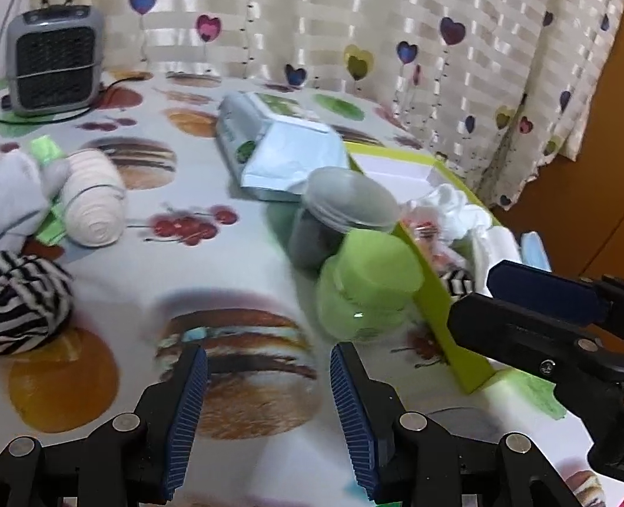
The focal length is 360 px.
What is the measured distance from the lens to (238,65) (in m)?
0.60

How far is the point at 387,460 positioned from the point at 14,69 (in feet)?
1.50

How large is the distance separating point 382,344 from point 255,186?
15.3 cm

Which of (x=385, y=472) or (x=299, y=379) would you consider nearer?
(x=385, y=472)

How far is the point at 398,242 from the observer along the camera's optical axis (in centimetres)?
22.1

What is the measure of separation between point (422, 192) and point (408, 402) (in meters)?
0.29

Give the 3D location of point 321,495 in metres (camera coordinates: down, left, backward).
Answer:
(0.120, -0.008, -0.152)

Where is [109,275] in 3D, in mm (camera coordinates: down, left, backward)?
(14, 128, -206)

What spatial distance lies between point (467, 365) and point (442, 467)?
7.26 inches

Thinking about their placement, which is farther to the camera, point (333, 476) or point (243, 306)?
point (243, 306)

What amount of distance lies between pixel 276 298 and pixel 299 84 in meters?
0.54

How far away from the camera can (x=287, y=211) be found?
0.32 m

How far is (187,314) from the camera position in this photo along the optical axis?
0.21 m

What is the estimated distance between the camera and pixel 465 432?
203 mm

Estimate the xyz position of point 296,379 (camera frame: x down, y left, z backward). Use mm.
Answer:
(72, 8, -199)

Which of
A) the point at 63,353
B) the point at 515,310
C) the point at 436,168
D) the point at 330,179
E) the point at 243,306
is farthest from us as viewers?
the point at 436,168

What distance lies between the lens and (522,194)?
99.1 cm

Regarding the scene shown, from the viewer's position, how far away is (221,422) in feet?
0.54

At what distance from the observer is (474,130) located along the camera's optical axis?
85.1 centimetres

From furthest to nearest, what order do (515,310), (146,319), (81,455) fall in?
(146,319) > (515,310) > (81,455)

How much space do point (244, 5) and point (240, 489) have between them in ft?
2.24

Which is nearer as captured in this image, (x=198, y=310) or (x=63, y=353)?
(x=63, y=353)

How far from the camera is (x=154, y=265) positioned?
0.22m
